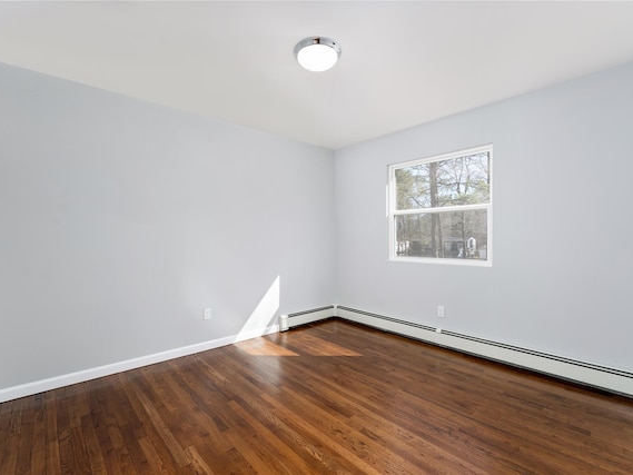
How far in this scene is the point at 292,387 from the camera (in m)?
2.44

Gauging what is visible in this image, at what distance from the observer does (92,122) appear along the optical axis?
2.58 meters

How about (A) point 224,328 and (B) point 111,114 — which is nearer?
(B) point 111,114

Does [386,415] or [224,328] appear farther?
[224,328]

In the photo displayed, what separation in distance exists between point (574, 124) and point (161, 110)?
3.68 m

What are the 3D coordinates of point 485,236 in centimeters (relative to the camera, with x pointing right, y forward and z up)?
(171, 307, 1)

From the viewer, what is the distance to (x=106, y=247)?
2646mm

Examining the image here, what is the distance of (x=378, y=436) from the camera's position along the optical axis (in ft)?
6.05

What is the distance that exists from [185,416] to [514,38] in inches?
131

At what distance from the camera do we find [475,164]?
3.15 m

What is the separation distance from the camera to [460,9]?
173 cm

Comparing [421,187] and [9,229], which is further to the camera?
[421,187]

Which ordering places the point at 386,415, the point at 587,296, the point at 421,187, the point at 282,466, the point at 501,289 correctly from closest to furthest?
the point at 282,466
the point at 386,415
the point at 587,296
the point at 501,289
the point at 421,187

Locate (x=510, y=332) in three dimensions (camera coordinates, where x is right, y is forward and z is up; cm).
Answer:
(182, 285, -89)

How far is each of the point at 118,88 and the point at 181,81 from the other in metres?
0.61

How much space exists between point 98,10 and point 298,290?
3300 millimetres

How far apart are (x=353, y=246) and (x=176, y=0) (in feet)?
10.8

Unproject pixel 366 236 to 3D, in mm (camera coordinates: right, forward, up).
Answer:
(685, 4137, 16)

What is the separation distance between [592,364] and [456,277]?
1.22m

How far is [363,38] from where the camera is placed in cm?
198

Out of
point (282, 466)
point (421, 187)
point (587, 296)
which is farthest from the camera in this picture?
point (421, 187)

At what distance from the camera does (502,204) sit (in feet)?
9.52

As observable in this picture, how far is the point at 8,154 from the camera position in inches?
87.8
